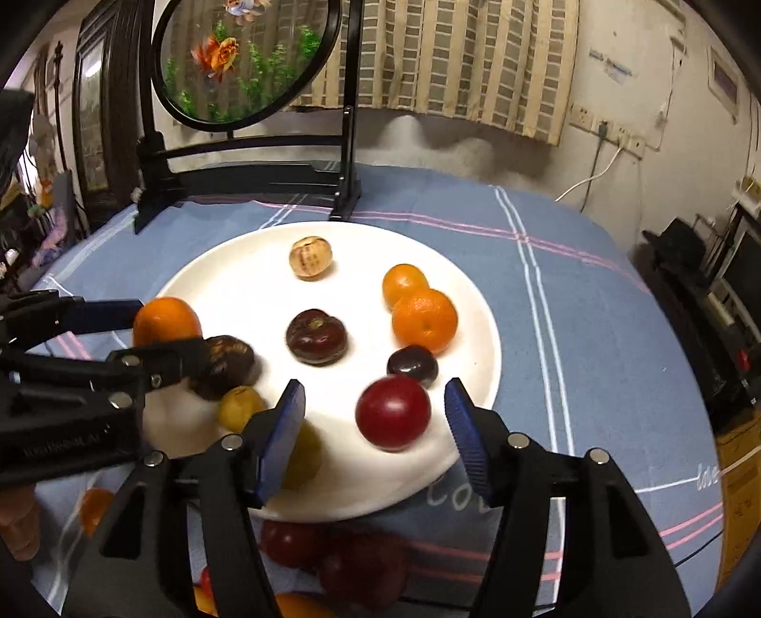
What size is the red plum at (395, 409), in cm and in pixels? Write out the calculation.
Physical size: about 3.9 cm
Edges: (363, 437), (423, 387)
Apparent size = sqrt((423 - 363)^2 + (437 - 387)^2) = 78 px
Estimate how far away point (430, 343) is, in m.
0.183
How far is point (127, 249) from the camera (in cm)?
29.6
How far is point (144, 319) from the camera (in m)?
0.124
